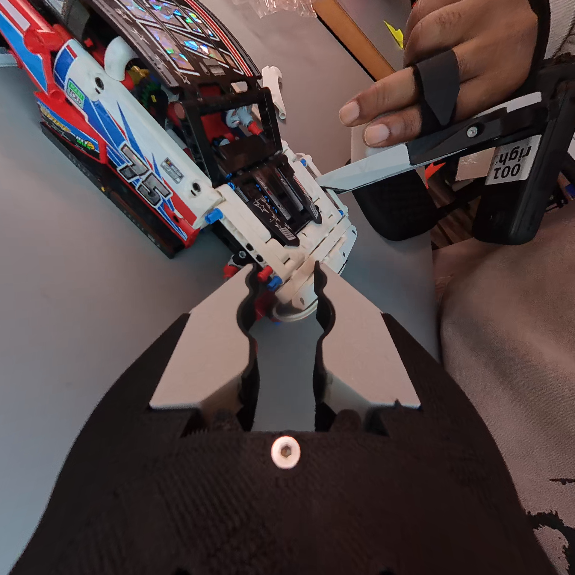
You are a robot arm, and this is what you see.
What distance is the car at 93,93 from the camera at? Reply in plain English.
The car at 93,93 is at a depth of 0.119m.
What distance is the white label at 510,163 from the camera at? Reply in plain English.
The white label at 510,163 is at a depth of 0.195m.
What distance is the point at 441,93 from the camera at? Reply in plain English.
The point at 441,93 is at a depth of 0.146m.
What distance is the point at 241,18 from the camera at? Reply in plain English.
The point at 241,18 is at a depth of 0.296m.
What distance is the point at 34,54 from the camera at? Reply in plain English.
The point at 34,54 is at a depth of 0.115m.
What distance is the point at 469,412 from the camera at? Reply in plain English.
The point at 469,412 is at a depth of 0.062m.
